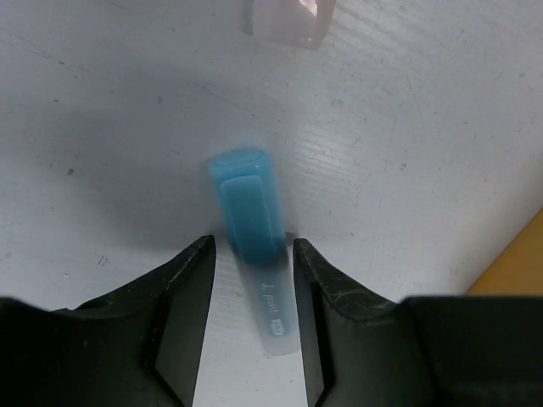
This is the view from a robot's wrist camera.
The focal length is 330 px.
A string stretched from the spot at pixel (518, 230) to the spot at pixel (375, 224) would measure 0.077m.
Ranking the white table at (424, 126) and the spot at pixel (162, 248) by depth, the farther comes out as the spot at pixel (162, 248).
From the lens, the blue-capped highlighter at (250, 203) is about 0.124m away.
Of the spot at pixel (375, 224) and the spot at pixel (317, 308), the one with the larger depth is the spot at pixel (375, 224).
The camera sees the spot at pixel (356, 112) at a depth of 0.125m.
From the lens, the spot at pixel (506, 284) is about 0.164m away.
Measured in 3D, the distance from the white table at (424, 126) to the blue-capped highlighter at (250, 203) is 0.075m.
